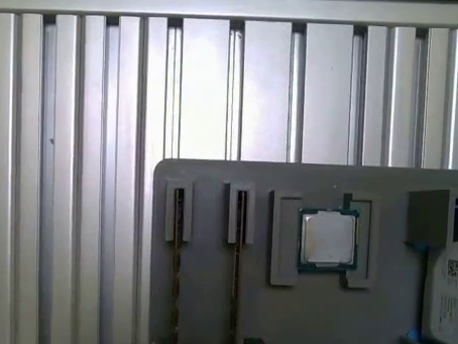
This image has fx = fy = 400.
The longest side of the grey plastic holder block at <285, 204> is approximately 6 cm.
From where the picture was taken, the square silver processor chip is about 24 cm away.
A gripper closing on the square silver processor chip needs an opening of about 3 cm.
